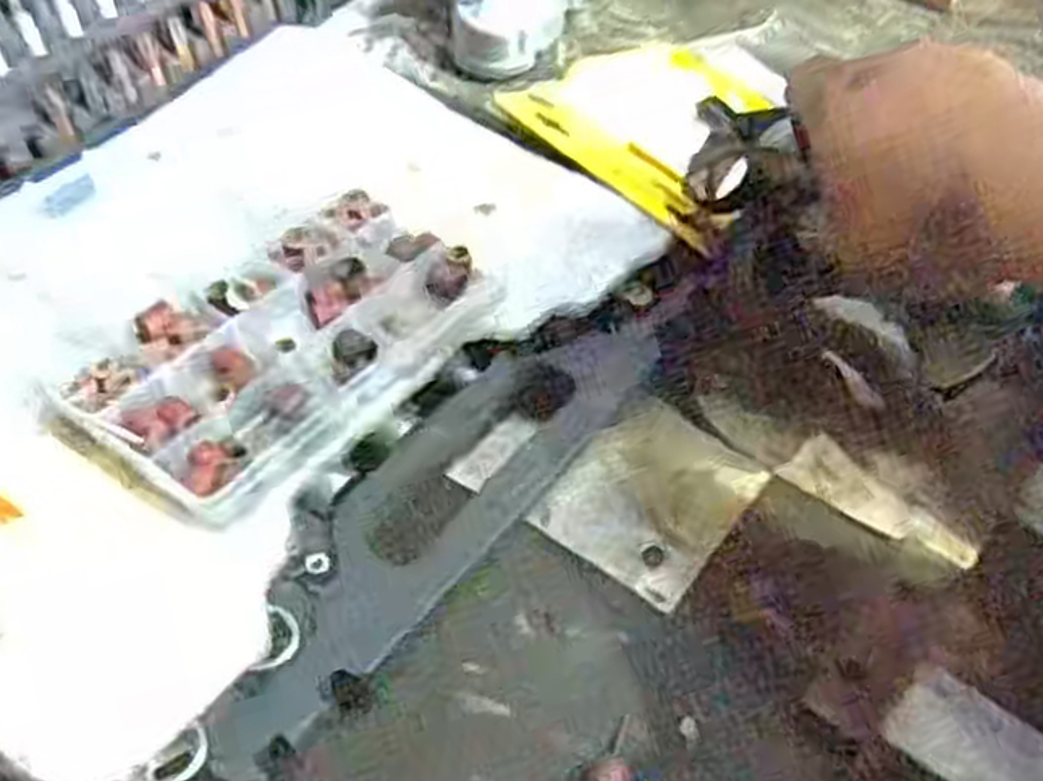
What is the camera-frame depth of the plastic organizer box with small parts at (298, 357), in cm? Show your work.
Opposite edges: (121, 482), (436, 236)
Actual size across the view ≈ 16.4 cm
Apparent size = √((436 − 121)² + (482 − 236)²) = 400 px
Focal length ≈ 1180 px
Distance from the camera = focal length × actual size ÷ apparent size = 1180 × 16.4 ÷ 400 = 48.4 cm
